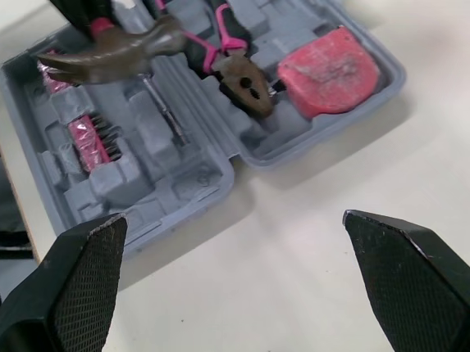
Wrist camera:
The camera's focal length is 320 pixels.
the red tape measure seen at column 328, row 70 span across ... 6 cm
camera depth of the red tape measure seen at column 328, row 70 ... 21 cm
